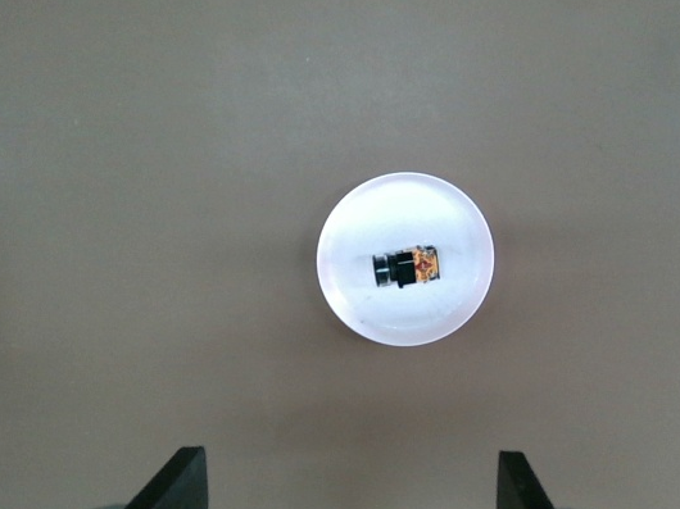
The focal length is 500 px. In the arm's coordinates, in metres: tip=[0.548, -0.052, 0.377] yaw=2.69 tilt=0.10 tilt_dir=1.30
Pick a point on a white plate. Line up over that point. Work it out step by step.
White plate: at (399, 210)
Spot straight below the gripper: (369, 263)
Offset right in the picture ≈ 0.032 m
Offset up in the picture ≈ 0.056 m
Picture right, in the arm's axes = (cos(yaw), sin(yaw)) = (cos(2.69), sin(2.69)) = (-0.900, 0.436)
Picture up, in the arm's axes = (-sin(yaw), cos(yaw)) = (-0.436, -0.900)
Move = offset right × picture right + offset up × picture up = 0.032 × (-0.900, 0.436) + 0.056 × (-0.436, -0.900) = (-0.053, -0.036) m
Target = tip + move = (0.548, -0.052) + (-0.053, -0.036) = (0.495, -0.088) m
Distance to move = √((-0.053)² + (-0.036)²) = 0.064 m
Lined up before moving (within 0.02 m)? 0.064 ≥ 0.02, so no
